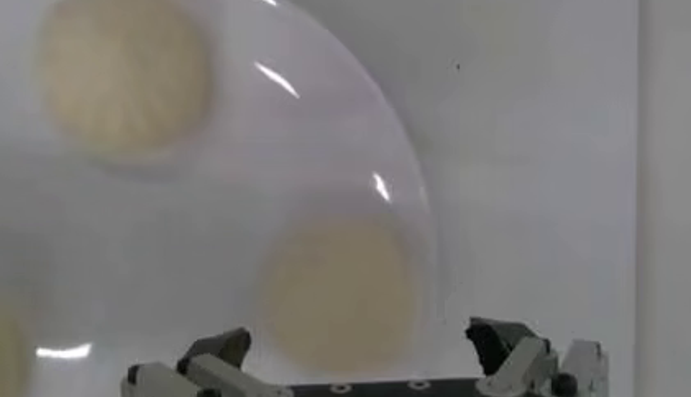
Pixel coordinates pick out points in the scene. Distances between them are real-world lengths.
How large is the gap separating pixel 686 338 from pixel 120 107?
41.8cm

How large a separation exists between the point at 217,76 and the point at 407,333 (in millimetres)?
183

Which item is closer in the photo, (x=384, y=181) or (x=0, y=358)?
(x=0, y=358)

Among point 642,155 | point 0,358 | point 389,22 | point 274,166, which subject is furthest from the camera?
point 642,155

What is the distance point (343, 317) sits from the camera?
1.012 feet

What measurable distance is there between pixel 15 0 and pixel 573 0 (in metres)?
0.359

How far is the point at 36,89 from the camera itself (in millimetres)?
260

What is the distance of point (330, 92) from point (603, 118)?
8.41 inches

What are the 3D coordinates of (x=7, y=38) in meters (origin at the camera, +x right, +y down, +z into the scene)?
(-0.161, -0.076, 0.254)

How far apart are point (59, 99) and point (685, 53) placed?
1.468 ft

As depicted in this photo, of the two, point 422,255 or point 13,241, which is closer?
point 13,241

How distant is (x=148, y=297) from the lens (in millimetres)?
274

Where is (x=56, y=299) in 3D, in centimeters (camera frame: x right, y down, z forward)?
(-14.1, 4.9, 25.9)

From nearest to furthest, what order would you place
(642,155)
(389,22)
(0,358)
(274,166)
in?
(0,358) < (274,166) < (389,22) < (642,155)

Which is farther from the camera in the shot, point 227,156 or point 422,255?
point 422,255

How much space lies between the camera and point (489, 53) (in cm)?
36.9

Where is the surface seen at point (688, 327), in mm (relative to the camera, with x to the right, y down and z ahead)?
(256, 96, 404)

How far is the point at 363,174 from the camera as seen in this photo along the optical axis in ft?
1.044

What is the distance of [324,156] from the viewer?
0.312m

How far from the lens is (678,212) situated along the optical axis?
412mm

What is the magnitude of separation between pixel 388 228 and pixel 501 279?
0.088 metres

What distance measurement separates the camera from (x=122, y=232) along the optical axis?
273 millimetres

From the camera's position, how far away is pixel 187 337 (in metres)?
0.278
